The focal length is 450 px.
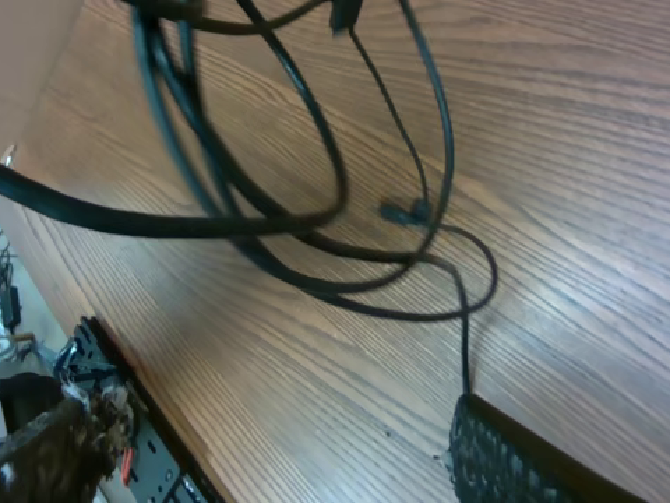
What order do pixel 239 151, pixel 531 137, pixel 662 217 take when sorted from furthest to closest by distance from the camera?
pixel 239 151
pixel 531 137
pixel 662 217

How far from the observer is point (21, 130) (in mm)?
743

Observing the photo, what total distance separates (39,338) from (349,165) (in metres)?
2.244

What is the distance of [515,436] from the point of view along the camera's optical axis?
7.6cm

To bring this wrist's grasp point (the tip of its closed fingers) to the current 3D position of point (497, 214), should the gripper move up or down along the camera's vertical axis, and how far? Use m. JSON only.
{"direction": "up", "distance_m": 0.062}

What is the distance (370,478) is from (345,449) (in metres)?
0.029

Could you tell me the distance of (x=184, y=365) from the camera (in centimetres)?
47.5

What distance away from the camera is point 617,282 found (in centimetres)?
31.0

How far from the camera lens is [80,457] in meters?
0.072

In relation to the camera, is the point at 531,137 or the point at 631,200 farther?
the point at 531,137

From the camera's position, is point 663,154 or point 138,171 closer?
point 663,154

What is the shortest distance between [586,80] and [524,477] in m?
0.342

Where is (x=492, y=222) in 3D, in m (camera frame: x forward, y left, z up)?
(0.352, -0.116, 0.022)

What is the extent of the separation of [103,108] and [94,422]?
2.188 ft

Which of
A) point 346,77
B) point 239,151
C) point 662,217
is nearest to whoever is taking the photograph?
point 662,217

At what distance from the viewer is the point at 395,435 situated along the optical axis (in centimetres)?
36.1

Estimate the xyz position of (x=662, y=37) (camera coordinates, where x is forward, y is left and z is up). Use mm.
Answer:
(321, -215, 142)

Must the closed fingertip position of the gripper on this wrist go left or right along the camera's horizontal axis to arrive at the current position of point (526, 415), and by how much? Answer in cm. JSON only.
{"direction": "right", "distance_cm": 14.0}

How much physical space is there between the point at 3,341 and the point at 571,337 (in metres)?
2.442

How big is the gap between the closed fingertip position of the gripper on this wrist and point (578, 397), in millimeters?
280

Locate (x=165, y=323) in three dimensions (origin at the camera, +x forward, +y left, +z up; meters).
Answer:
(0.498, 0.193, -0.082)

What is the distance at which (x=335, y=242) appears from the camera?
0.401 meters

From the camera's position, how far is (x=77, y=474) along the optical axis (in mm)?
72

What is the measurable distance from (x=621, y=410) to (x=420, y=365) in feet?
0.417

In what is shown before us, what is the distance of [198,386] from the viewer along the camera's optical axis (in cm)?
46.2

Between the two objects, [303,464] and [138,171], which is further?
[138,171]

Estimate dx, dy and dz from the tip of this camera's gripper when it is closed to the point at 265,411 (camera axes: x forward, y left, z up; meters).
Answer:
(0.324, 0.055, -0.115)
